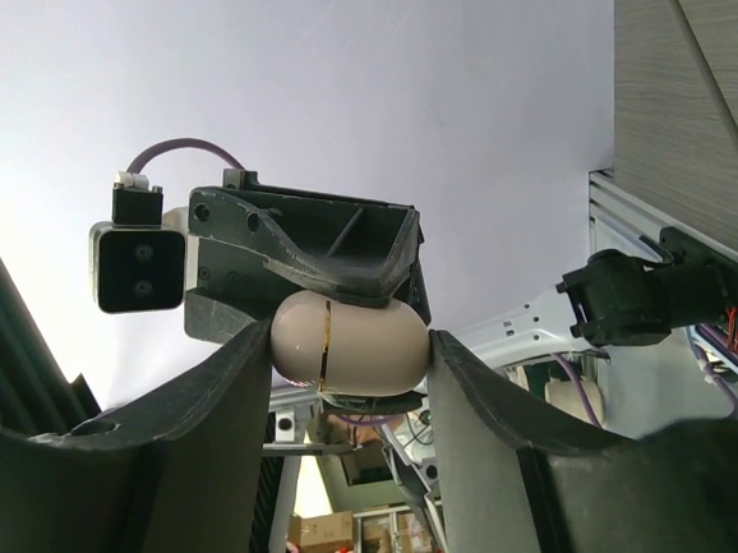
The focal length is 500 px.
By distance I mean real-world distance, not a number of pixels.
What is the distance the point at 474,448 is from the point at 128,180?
0.219 meters

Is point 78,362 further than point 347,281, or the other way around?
point 78,362

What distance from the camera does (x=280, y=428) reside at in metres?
0.882

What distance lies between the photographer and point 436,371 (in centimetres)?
12.1

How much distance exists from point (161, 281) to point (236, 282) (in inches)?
1.73

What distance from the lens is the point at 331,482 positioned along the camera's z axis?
184.82 inches

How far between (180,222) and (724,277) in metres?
0.487

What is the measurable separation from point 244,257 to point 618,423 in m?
0.828

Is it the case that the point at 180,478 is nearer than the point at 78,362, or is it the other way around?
the point at 180,478

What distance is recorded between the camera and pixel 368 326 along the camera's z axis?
0.131 metres

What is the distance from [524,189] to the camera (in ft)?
2.541

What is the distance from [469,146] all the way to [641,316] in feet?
1.249

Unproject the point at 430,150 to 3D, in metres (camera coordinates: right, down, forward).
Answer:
(0.092, -0.188, 0.744)

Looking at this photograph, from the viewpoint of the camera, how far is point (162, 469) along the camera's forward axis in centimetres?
6.0

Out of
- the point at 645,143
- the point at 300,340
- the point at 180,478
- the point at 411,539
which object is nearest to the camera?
the point at 180,478

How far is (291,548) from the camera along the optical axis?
402.2cm

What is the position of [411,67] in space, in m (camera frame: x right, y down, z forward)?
(0.059, -0.291, 0.693)

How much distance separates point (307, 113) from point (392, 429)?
511mm

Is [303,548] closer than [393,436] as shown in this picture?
No

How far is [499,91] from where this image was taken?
710 millimetres

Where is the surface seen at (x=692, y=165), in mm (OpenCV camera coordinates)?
(331, -114, 512)

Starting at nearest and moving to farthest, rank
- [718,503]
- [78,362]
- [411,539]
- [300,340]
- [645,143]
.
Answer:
[718,503], [300,340], [645,143], [78,362], [411,539]

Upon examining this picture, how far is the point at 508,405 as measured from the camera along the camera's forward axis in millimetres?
83
